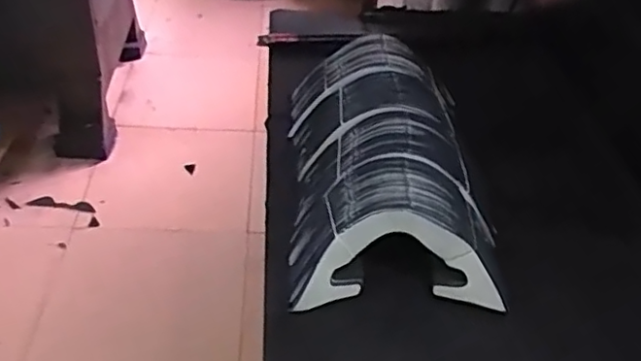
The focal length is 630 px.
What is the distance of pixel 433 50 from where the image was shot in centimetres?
125.7

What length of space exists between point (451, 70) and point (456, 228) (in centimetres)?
60.4

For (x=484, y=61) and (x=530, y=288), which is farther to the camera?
(x=484, y=61)

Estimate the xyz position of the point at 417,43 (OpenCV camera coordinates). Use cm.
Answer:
(19.3, -27.5, 125.4)

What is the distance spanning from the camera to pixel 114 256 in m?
1.85

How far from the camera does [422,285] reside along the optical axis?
0.74 m

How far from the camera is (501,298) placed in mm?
733

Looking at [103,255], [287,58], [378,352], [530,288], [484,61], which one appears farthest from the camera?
[103,255]

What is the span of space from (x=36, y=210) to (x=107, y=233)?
236mm

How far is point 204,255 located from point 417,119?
3.845 ft

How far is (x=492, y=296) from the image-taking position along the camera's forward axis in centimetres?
73.1

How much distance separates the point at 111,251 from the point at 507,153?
1306 mm

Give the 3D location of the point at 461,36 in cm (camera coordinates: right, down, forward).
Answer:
(29.4, -30.0, 130.4)

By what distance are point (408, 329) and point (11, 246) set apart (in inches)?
56.98

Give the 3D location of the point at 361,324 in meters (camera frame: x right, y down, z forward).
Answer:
(0.048, 0.169, 0.735)

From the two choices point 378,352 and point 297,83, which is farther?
point 297,83

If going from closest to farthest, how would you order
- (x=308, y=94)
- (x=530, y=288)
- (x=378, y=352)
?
(x=378, y=352), (x=530, y=288), (x=308, y=94)

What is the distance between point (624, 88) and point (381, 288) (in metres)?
0.47

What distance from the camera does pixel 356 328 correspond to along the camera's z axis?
2.407 ft

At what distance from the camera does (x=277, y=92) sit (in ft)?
3.46

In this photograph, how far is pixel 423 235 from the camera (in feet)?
2.32

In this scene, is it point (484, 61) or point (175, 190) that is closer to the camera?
point (484, 61)

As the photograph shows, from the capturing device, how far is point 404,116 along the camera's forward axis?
83.6 cm
